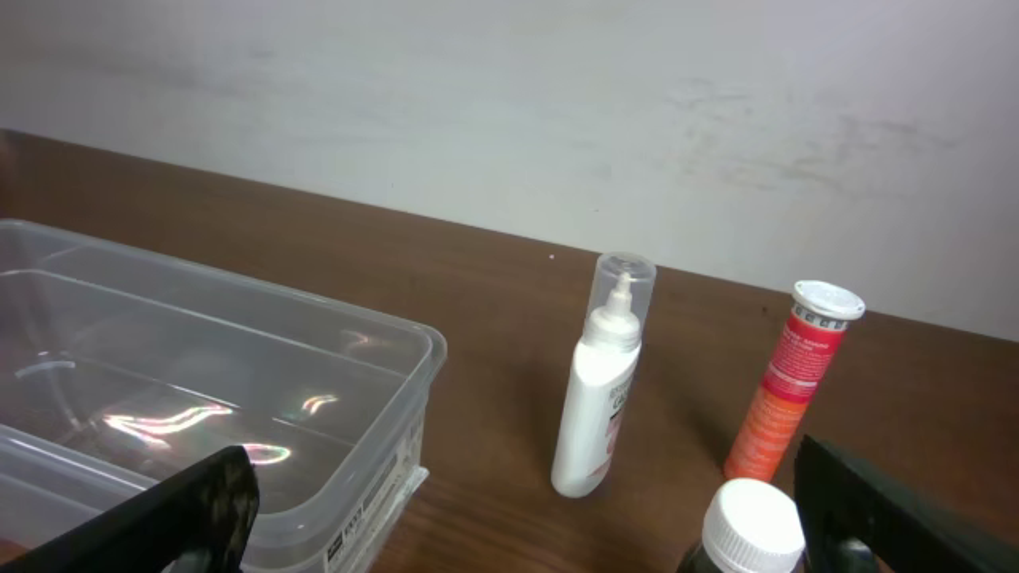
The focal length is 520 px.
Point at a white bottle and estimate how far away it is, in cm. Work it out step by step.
Location: (607, 350)
Edges: (571, 377), (626, 392)
Size in pixels = √((626 − 571)² + (392 − 377)²) = 57 px
Real size ≈ 3.2 cm
Distance = focal length × real size ÷ size in pixels = 520 × 3.2 ÷ 57 = 29.2 cm
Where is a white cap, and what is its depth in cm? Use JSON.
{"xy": [752, 538], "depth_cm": 16.5}
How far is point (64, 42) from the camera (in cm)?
73.1
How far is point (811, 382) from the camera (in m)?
0.28
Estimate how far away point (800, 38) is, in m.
0.48
